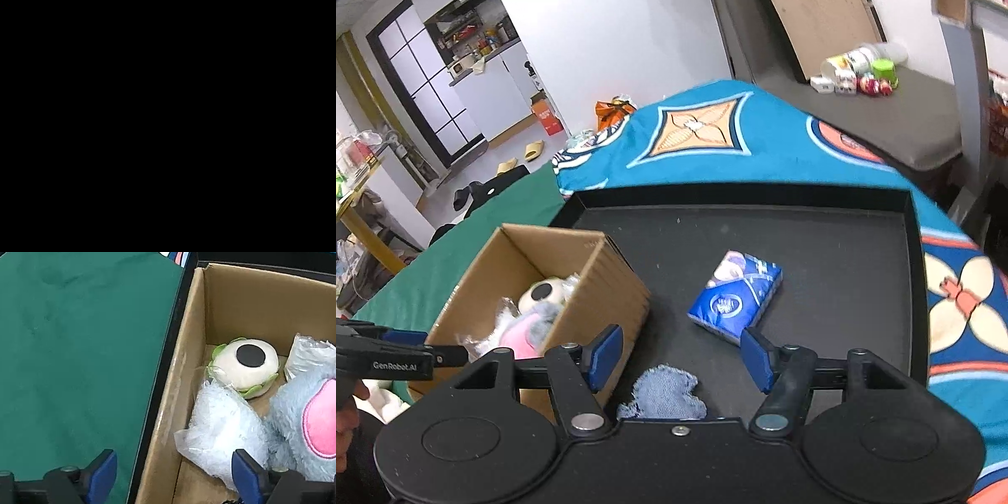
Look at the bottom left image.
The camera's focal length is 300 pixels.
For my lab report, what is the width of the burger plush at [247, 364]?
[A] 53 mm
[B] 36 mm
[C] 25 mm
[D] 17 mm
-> A
